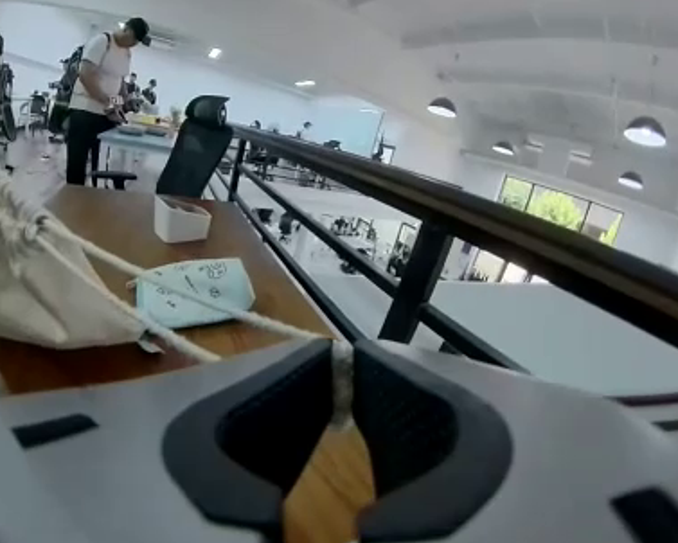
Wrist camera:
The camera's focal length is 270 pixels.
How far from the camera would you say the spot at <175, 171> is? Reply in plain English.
Along the camera's viewing axis, the spot at <175, 171> is 125 centimetres out.

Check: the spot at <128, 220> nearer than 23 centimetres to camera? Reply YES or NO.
NO.

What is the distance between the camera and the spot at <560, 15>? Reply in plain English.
From where the picture was taken, the spot at <560, 15> is about 187 centimetres away.

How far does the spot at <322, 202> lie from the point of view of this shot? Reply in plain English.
Relative to the camera, the spot at <322, 202> sits at a depth of 518 centimetres.

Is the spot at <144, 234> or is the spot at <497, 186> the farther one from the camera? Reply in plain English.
Seen from the camera, of the spot at <144, 234> and the spot at <497, 186> the further one is the spot at <497, 186>.

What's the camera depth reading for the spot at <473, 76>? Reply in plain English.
The spot at <473, 76> sits 406 centimetres from the camera.

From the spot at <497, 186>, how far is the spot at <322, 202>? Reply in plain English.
From the spot at <497, 186> to the spot at <322, 202> it is 395 centimetres.

